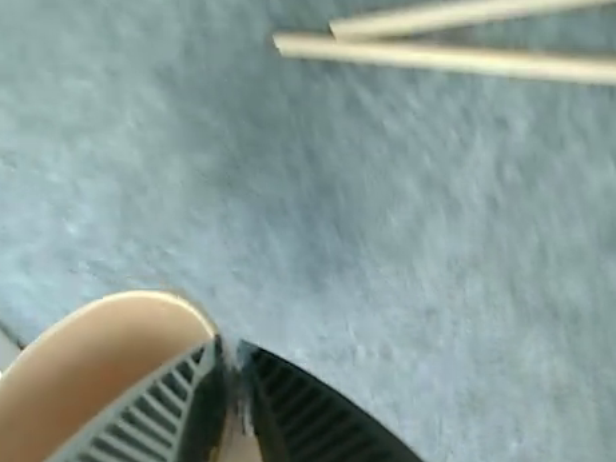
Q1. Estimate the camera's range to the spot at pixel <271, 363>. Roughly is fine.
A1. 5 in.

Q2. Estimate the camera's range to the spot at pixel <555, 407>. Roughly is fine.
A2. 10 in.

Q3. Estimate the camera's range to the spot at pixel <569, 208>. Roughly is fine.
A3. 9 in.

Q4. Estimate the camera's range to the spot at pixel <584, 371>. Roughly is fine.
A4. 10 in.

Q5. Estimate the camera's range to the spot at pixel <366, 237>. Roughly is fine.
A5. 10 in.

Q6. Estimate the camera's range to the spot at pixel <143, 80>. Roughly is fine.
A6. 10 in.

